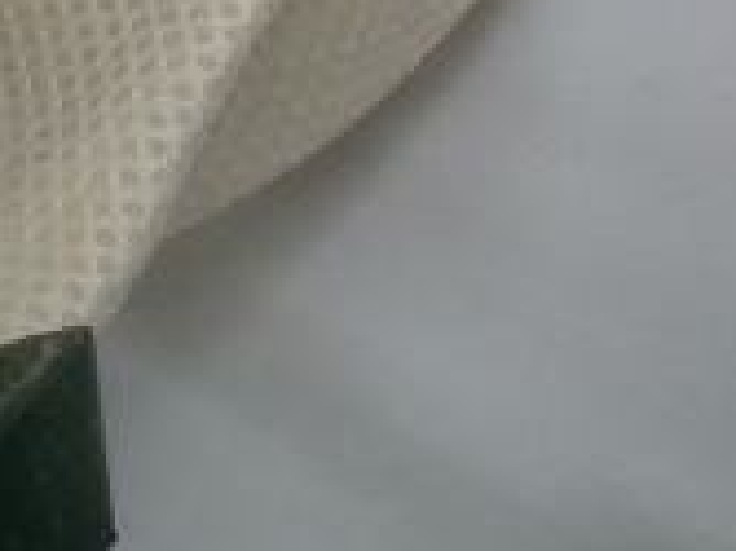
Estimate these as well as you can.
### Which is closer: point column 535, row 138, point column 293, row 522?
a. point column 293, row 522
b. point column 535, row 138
a

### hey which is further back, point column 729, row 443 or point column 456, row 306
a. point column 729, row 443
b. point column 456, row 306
b

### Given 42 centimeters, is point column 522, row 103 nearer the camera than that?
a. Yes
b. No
a

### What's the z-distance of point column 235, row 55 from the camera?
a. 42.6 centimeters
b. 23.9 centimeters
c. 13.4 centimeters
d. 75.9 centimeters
c

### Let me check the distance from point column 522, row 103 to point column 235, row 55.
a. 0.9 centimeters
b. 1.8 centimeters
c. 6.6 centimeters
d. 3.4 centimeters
c

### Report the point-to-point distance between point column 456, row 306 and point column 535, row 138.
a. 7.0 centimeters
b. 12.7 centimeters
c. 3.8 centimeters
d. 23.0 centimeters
c

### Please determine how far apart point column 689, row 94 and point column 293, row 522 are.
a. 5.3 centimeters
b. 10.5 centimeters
b

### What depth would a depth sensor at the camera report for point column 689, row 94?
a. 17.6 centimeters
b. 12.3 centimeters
a

